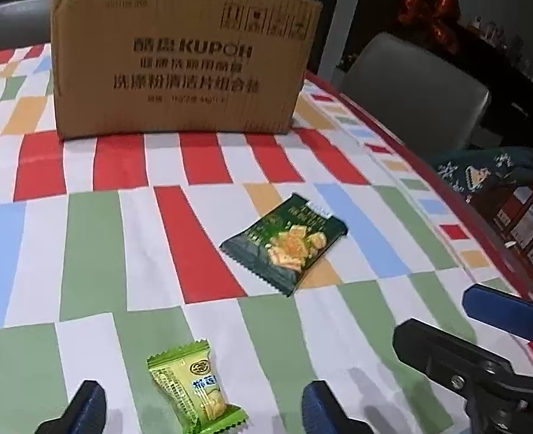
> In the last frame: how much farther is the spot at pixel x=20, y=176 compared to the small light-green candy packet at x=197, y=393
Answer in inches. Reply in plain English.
Subtracting the depth of the small light-green candy packet at x=197, y=393 from that of the spot at pixel x=20, y=176 gives 4.1 inches.
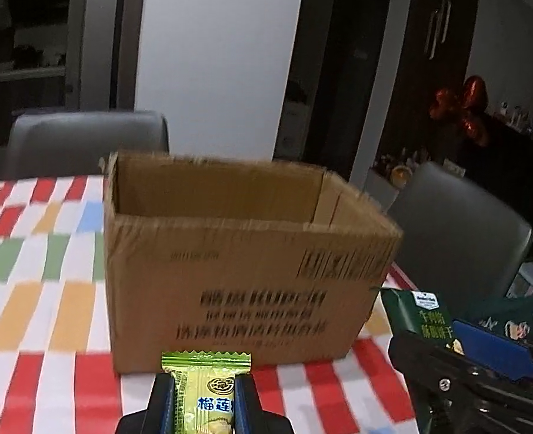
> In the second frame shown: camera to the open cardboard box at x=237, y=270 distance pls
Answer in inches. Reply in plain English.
The camera sees the open cardboard box at x=237, y=270 at a depth of 9.8 inches.
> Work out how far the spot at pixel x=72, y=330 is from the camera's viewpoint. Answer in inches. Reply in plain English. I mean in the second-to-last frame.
From where the picture was taken, the spot at pixel x=72, y=330 is about 6.1 inches away.
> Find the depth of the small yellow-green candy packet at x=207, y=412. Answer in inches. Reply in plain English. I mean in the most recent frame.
The z-distance from the camera to the small yellow-green candy packet at x=207, y=412 is 3.8 inches.
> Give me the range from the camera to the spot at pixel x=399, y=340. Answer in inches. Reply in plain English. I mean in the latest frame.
The z-distance from the camera to the spot at pixel x=399, y=340 is 5.8 inches.
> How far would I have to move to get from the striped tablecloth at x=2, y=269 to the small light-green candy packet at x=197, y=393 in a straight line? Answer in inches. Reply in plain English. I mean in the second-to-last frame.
Measured point to point, the striped tablecloth at x=2, y=269 and the small light-green candy packet at x=197, y=393 are 5.5 inches apart.
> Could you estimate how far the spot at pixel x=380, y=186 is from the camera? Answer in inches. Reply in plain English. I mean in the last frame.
The image puts the spot at pixel x=380, y=186 at a depth of 97.5 inches.
